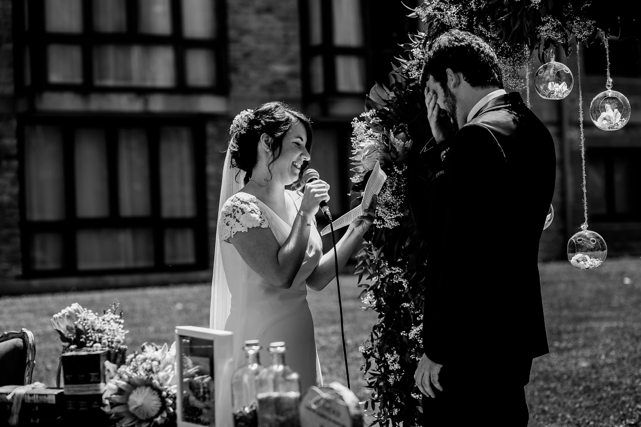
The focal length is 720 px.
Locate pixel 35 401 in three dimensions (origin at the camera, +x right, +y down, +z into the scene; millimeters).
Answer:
(-1333, 879, 3350)

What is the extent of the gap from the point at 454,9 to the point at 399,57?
43 centimetres

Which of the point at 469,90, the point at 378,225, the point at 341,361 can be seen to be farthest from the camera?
the point at 341,361

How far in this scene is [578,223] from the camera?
17.2m

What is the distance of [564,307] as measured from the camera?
1032cm

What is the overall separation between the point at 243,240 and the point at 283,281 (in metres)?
0.25

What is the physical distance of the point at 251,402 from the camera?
85.1 inches

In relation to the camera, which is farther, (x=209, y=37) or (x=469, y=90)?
(x=209, y=37)

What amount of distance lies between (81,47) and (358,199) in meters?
11.8

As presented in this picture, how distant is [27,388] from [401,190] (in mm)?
2051

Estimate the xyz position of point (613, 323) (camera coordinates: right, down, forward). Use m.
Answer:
(3.73, 1.41, 9.14)

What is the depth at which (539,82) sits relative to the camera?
361 cm

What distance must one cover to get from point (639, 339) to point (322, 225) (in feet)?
27.7

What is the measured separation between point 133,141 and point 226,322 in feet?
38.8

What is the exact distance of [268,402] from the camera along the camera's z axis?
79.3 inches

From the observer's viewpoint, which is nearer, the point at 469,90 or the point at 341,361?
the point at 469,90

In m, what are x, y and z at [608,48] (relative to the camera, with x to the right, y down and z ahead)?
(1.44, -0.82, 3.57)

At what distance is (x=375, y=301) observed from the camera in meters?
3.66

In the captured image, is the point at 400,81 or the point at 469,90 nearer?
the point at 469,90

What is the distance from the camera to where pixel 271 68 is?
15328 millimetres

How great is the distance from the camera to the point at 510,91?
11.5ft

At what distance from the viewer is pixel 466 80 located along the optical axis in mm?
2666

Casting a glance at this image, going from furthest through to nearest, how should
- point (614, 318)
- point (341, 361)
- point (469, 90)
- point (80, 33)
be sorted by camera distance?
1. point (80, 33)
2. point (614, 318)
3. point (341, 361)
4. point (469, 90)
